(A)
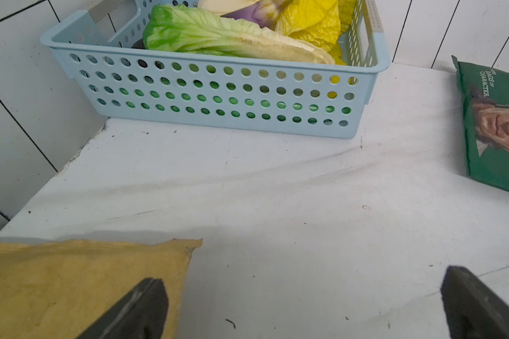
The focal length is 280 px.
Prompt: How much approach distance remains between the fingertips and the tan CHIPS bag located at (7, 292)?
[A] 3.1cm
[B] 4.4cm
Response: B

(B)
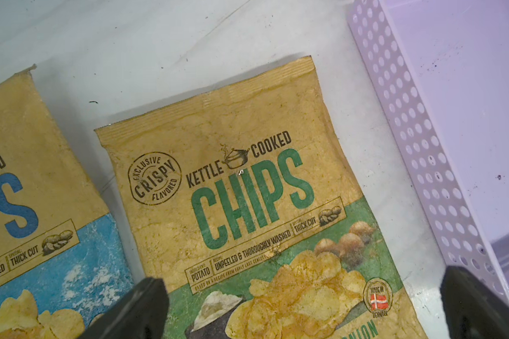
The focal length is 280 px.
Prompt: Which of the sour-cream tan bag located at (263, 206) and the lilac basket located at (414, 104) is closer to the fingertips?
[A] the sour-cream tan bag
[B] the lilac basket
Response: A

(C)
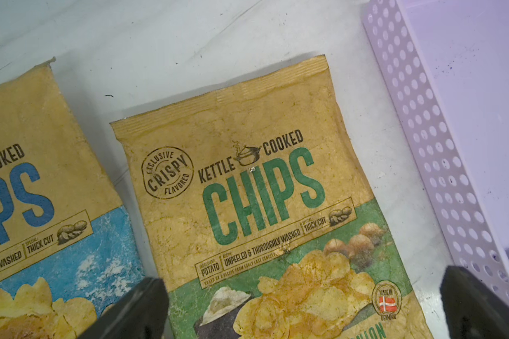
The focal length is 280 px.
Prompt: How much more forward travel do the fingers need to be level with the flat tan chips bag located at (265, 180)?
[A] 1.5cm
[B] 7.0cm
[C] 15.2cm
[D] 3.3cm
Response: C

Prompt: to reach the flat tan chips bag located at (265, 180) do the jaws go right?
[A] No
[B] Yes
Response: A

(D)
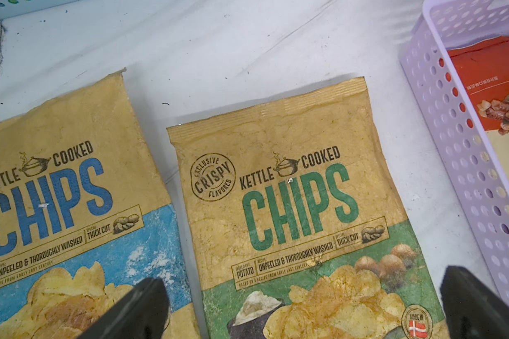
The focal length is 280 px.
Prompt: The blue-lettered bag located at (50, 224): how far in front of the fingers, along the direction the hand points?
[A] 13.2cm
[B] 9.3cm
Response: A

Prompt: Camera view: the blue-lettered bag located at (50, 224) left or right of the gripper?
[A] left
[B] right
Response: A

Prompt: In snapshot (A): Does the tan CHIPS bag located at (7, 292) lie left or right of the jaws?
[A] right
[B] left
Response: B

